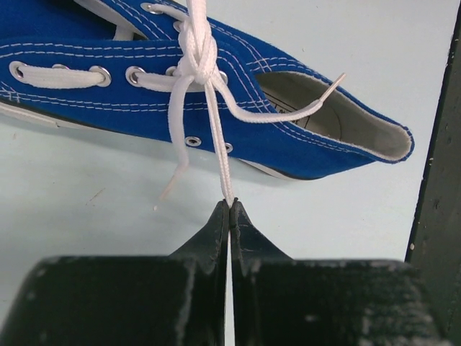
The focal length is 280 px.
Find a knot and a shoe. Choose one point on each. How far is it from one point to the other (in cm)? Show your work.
Knot: at (197, 43), depth ~ 10.5 cm
Shoe: at (109, 65), depth ~ 11.8 cm
Offset across the image ~ 3.9 cm
Depth offset = 11.8 - 10.5 = 1.3 cm
Straight-line distance = sqrt(offset across the image**2 + depth offset**2) = sqrt(3.9**2 + 1.3**2) = 4.1 cm
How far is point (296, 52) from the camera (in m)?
0.199
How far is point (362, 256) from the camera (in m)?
0.234
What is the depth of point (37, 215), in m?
0.167
